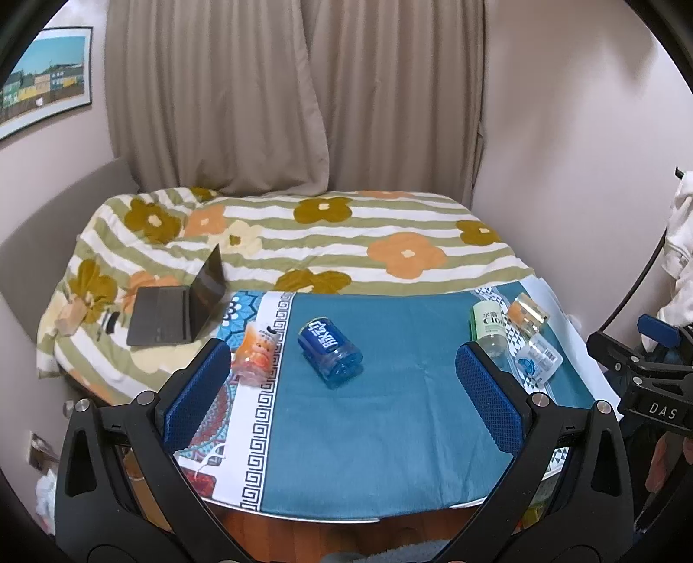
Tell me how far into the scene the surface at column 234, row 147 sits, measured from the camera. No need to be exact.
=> 1.26 m
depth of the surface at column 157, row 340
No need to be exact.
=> 0.60 m
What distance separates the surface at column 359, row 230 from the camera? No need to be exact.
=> 1.06 m
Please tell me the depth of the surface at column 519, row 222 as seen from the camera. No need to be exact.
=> 1.06 m
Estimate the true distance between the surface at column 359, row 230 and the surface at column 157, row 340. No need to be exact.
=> 0.83 m
